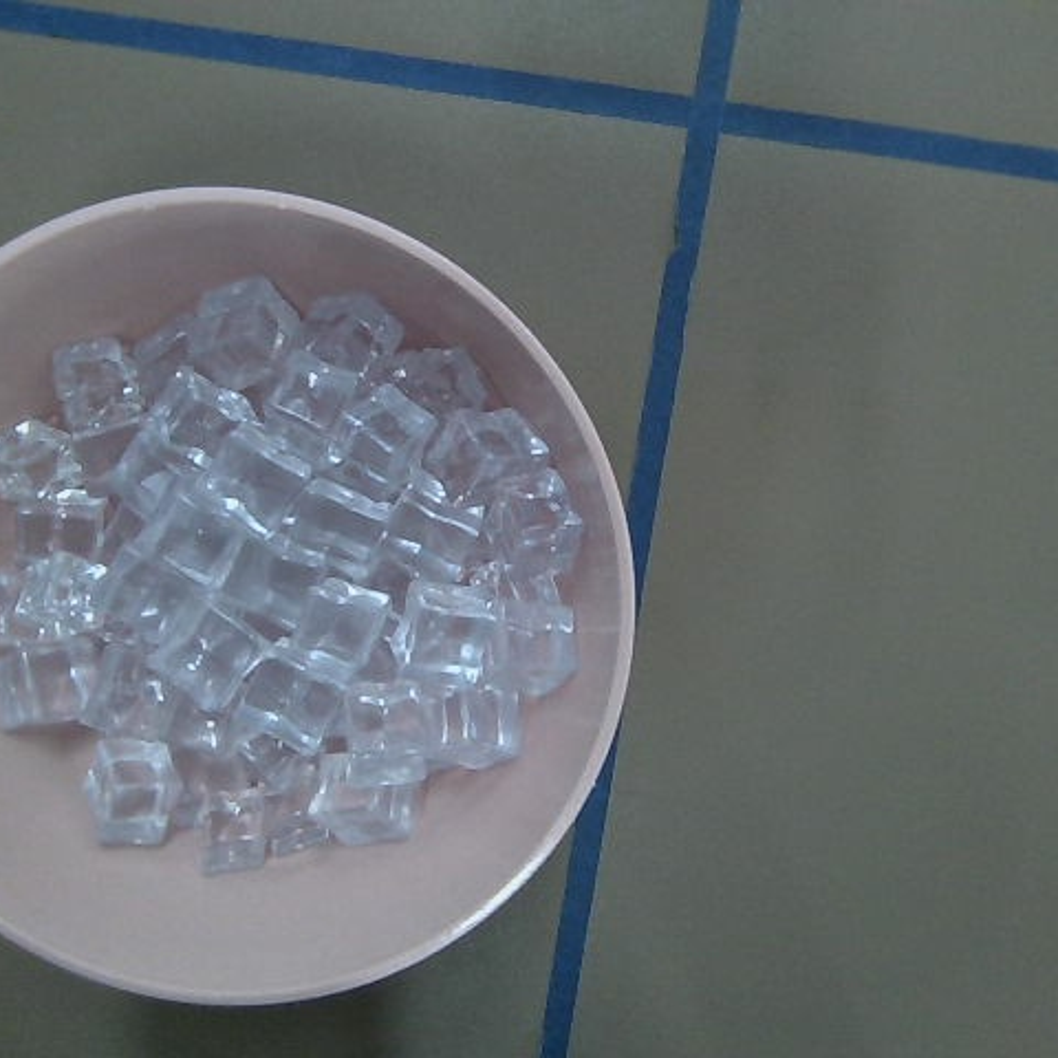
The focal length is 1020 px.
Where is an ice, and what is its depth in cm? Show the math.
Position in the image: (131, 781)
Opposite edges: (132, 739), (132, 843)
Apparent size = 843 - 739 = 104 px
True size: about 3.0 cm
Distance = focal length * true size / apparent size = 1020 * 3.0 / 104 = 29.4 cm
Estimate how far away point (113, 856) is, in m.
0.295
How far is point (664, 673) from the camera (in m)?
0.345
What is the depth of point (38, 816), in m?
0.290
